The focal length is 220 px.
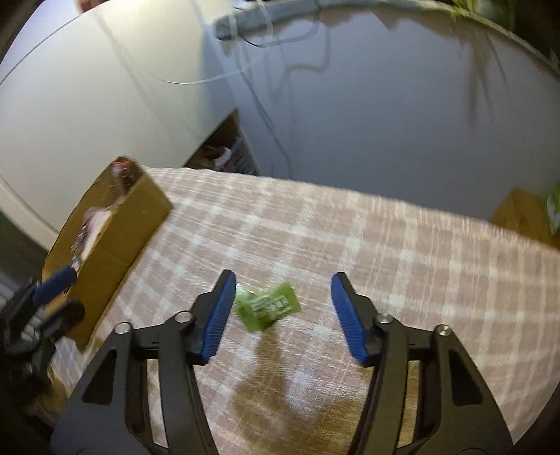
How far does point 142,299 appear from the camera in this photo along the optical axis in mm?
191

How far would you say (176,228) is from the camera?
23.3 cm

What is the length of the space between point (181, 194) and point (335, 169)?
1.913 ft

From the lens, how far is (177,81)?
0.43 meters

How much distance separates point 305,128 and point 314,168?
0.574 ft

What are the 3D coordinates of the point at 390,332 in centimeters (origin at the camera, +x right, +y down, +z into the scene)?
(3.9, 4.0, 6.3)

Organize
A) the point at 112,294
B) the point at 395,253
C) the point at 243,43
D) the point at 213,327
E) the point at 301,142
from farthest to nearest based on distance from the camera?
the point at 301,142 > the point at 243,43 > the point at 112,294 > the point at 395,253 > the point at 213,327

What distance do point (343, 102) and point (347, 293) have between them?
55.2cm

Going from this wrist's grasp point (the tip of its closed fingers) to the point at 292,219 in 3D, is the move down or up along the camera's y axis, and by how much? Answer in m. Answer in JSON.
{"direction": "up", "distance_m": 0.038}

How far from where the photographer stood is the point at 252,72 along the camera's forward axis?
0.52 m

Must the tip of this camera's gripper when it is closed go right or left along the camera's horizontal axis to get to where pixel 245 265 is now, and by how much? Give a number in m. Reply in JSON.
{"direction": "left", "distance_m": 0.034}

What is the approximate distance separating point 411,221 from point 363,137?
0.48 metres

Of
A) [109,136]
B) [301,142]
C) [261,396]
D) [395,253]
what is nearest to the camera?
[261,396]

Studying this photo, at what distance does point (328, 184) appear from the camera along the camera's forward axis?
0.81 metres

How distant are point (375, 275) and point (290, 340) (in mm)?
83

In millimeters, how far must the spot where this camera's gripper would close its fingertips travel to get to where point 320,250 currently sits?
60

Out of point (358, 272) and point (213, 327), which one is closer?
point (213, 327)

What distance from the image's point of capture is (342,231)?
0.603 ft

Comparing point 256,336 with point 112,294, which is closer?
point 256,336

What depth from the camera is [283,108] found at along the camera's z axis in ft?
1.97

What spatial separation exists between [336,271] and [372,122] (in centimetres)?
50.1

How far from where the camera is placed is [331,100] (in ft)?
1.67

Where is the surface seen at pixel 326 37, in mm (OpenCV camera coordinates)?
(105, -425, 358)

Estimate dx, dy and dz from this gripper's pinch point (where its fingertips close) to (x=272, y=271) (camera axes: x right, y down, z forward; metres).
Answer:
(-0.009, 0.006, 0.050)

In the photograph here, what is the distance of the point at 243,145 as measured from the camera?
2.593ft

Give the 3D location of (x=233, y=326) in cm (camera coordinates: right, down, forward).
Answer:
(-3.9, 8.6, 16.0)

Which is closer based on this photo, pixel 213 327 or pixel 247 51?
pixel 213 327
